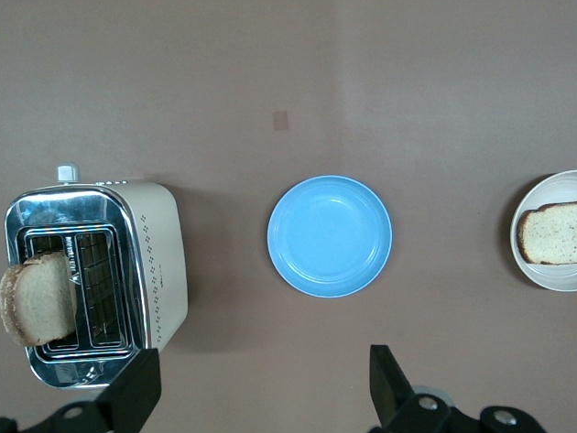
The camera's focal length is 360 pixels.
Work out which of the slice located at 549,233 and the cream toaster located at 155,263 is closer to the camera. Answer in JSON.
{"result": "cream toaster"}
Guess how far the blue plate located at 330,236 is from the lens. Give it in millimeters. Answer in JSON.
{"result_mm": 583}
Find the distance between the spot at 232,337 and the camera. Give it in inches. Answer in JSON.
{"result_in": 24.1}
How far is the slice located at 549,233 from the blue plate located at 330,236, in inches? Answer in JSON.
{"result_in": 14.0}
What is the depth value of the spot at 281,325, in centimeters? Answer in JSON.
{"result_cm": 60.8}
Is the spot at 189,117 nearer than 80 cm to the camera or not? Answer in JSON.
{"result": true}
